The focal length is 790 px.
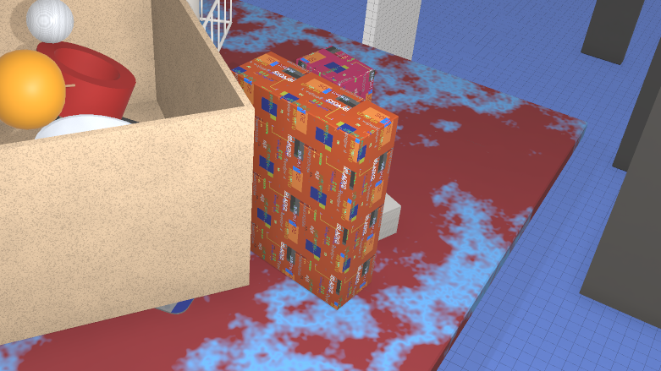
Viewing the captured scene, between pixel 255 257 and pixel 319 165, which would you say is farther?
pixel 255 257

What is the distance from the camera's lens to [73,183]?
0.666m

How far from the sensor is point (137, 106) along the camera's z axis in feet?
3.517

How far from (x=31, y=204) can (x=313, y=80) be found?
0.278 meters

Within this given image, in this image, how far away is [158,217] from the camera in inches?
28.58

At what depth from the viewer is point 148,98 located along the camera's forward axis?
1081 mm

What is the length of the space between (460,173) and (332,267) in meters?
0.303

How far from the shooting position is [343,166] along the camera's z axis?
2.331 feet

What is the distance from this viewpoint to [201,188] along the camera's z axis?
0.726 m

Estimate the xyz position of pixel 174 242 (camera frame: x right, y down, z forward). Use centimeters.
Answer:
(-14.8, 5.4, 75.2)

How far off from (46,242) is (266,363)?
23.2 cm

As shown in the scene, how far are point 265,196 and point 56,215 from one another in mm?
214

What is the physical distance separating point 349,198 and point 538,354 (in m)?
1.169

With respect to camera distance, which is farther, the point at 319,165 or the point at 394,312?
the point at 394,312

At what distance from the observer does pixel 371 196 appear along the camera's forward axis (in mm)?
752

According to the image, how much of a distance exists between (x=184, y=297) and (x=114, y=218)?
0.445ft

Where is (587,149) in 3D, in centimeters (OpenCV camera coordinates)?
(77.5, -11.0, 239.9)

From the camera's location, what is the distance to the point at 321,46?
49.49 inches

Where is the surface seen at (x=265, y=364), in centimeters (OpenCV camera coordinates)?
(-6.2, 17.1, 75.4)

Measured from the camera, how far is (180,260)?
0.770 m
